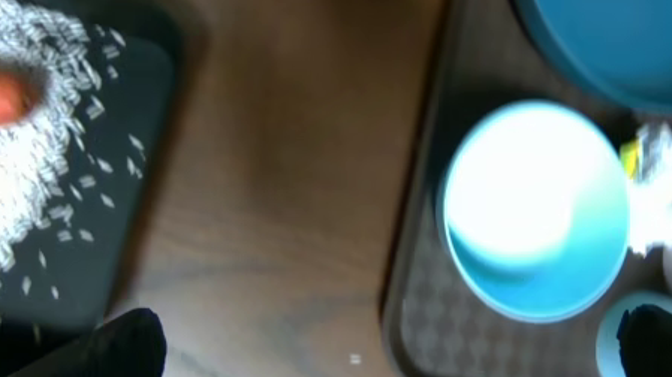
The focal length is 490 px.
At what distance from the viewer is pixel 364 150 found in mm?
297

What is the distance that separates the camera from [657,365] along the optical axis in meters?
0.080

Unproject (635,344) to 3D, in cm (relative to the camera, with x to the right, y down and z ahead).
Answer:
(5.7, 3.0, 8.8)

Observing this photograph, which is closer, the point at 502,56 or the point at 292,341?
the point at 292,341

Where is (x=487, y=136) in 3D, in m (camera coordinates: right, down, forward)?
(0.093, -0.032, 0.290)

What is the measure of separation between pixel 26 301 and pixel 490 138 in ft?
0.867

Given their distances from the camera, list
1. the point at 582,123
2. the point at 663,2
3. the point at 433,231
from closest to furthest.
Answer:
the point at 582,123, the point at 433,231, the point at 663,2

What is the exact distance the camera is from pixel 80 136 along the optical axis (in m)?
0.270

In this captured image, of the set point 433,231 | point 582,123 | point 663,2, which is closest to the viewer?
point 582,123

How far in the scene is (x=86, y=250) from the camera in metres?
0.269

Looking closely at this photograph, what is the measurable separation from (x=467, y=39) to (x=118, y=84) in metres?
0.209

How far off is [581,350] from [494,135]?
15.8 centimetres

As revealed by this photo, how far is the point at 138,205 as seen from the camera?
276 millimetres

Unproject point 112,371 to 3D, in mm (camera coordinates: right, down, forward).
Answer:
(-36, 30, 85)

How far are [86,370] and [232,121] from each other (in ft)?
0.716

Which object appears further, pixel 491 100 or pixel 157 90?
pixel 491 100

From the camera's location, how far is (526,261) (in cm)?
30.3

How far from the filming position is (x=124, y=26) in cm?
27.6

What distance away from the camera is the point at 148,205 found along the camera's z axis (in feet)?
0.912

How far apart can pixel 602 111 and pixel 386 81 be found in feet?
0.517

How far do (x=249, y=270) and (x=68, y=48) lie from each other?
153 mm

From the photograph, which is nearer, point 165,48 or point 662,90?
point 165,48

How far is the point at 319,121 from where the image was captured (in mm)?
294
